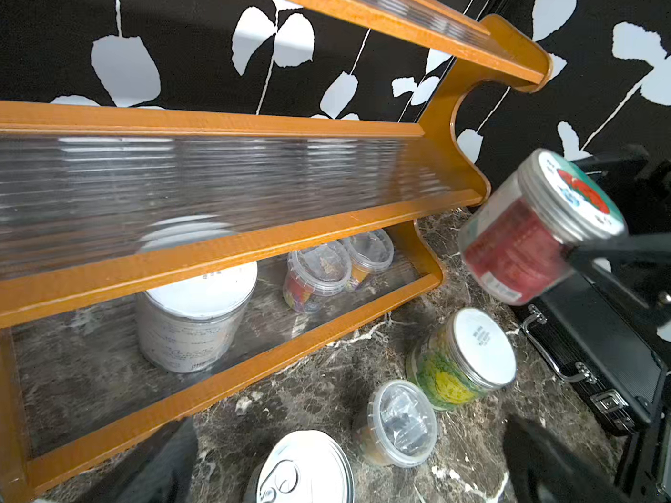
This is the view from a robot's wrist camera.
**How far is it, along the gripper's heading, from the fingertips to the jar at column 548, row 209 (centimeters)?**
13.6 centimeters

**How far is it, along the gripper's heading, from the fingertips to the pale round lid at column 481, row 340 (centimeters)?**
21.3 centimeters

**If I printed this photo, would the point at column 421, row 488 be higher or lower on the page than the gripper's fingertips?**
Lower

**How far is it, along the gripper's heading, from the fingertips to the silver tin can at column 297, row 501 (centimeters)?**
6.7 centimeters

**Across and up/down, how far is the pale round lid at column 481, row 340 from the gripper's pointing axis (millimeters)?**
Right 144 millimeters, down 154 millimeters

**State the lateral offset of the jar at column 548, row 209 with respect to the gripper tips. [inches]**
Right 5.1 inches

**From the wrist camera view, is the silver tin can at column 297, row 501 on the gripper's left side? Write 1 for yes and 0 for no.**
1

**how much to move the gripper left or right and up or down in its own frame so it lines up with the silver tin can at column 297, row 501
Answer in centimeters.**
Left 3.8 centimeters, down 16.6 centimeters

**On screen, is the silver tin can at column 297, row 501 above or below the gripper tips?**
Below

